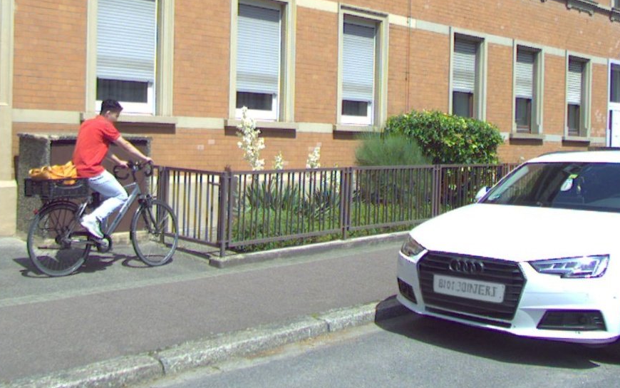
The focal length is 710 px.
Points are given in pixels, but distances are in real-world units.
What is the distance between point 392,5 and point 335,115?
96.5 inches

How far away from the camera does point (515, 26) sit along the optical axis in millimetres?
15947

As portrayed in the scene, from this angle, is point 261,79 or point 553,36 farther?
point 553,36

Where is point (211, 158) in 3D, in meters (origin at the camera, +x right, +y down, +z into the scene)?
(-1.43, -0.49, 10.10)

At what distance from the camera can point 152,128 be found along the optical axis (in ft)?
30.8

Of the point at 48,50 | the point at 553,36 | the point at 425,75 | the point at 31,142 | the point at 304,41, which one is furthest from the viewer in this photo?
the point at 553,36

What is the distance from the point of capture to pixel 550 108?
1717 centimetres

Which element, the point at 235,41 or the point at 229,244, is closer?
the point at 229,244

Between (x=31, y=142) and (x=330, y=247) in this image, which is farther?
(x=330, y=247)

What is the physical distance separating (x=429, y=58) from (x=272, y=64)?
3.93 meters

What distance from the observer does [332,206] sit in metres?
10.7

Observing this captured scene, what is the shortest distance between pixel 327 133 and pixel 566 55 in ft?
27.4

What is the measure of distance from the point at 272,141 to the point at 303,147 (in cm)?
70

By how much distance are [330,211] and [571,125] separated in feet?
32.6

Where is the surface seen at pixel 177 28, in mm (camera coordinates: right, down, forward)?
(-1842, -2201, 9558)

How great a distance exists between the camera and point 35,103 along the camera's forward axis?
813 cm

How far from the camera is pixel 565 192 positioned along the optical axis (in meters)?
7.49

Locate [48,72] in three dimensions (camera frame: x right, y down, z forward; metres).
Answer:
(-3.18, -1.41, 8.21)

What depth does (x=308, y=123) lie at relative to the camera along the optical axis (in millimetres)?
11527

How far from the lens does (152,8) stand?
30.9ft

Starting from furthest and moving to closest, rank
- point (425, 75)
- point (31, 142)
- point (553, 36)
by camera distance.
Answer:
1. point (553, 36)
2. point (425, 75)
3. point (31, 142)

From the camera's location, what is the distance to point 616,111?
786 inches

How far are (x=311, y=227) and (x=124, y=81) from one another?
339 centimetres
